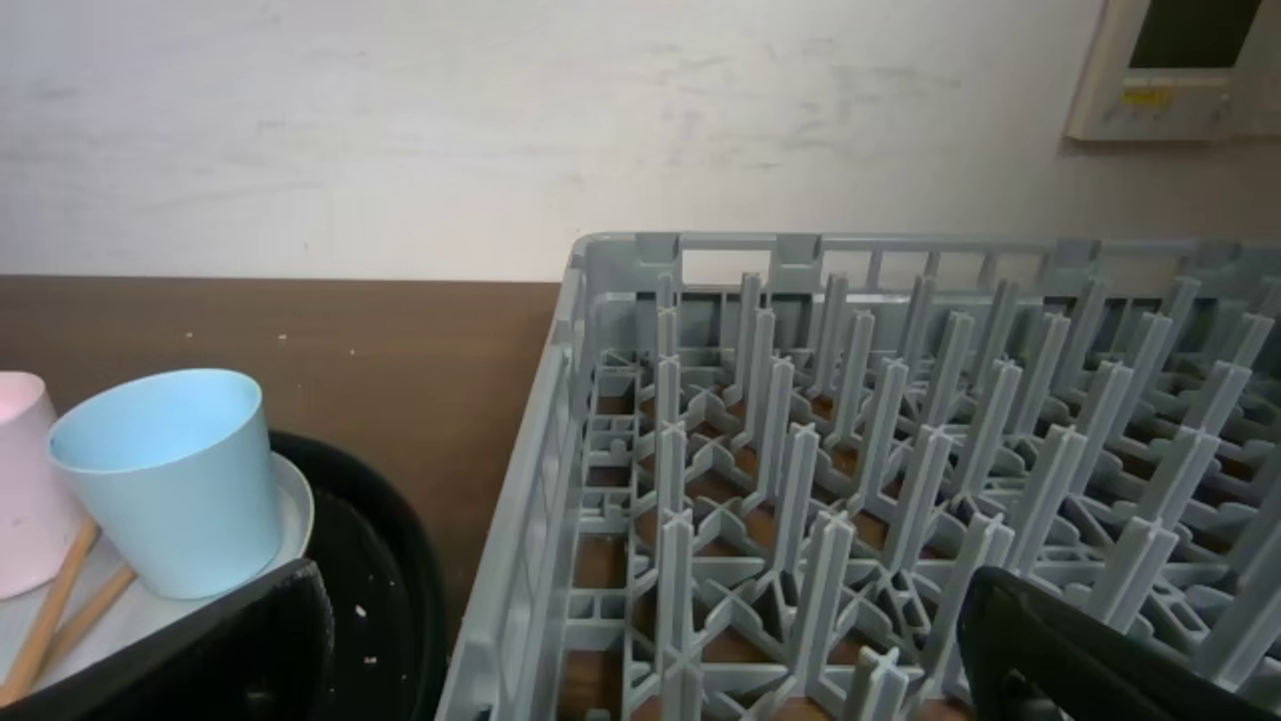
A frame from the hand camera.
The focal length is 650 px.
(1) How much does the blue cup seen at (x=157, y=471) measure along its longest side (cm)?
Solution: 10.0 cm
